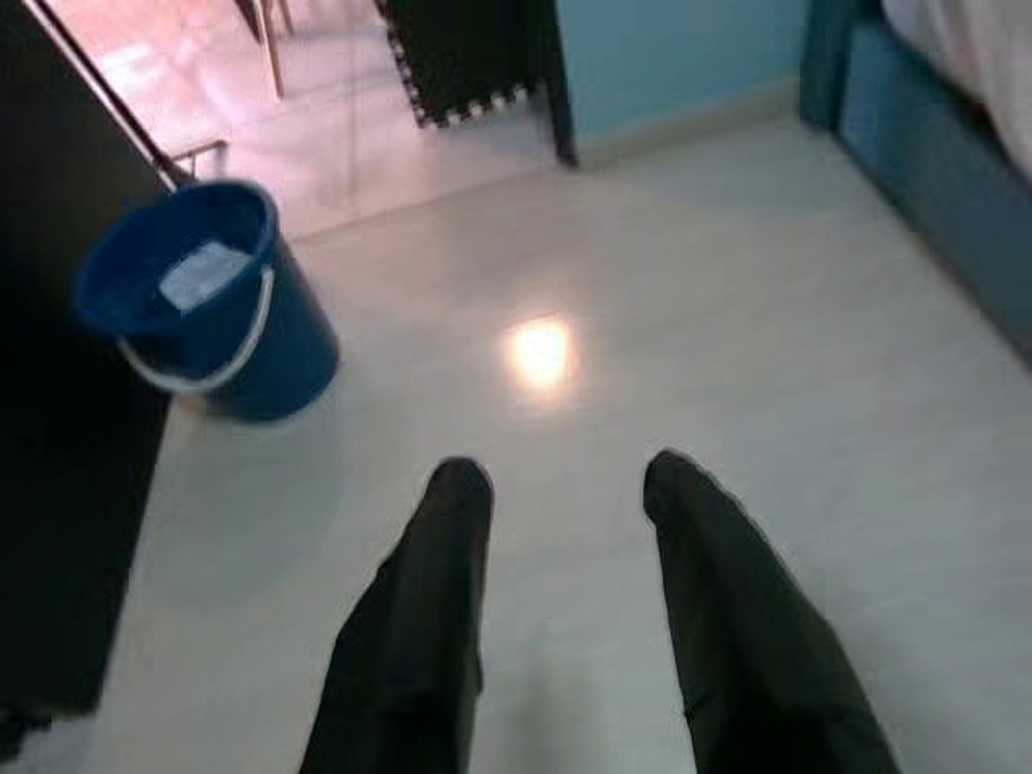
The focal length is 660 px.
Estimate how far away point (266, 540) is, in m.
0.874
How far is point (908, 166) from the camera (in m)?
0.926
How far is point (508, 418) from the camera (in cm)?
90.4
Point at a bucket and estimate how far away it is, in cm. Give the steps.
Position in the image: (195, 282)
Opposite edges: (151, 207), (250, 420)
Apparent size = sqrt((250 - 151)**2 + (420 - 207)**2) = 235 px
True size ~ 33.1 cm
Distance = focal length * true size / apparent size = 660 * 33.1 / 235 = 93.0 cm
